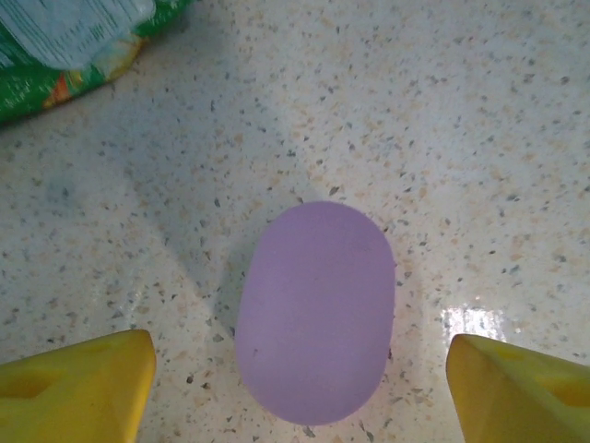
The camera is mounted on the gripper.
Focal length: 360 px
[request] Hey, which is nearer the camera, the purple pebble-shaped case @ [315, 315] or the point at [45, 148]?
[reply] The purple pebble-shaped case @ [315, 315].
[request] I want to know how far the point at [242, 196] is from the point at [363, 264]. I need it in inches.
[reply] Roughly 2 inches.
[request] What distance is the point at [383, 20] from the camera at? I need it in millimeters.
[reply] Roughly 170 millimeters.
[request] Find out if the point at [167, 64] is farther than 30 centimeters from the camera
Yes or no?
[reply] No.
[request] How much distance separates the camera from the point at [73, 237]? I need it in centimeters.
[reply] Roughly 13 centimeters.
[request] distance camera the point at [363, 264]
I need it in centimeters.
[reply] Roughly 10 centimeters.
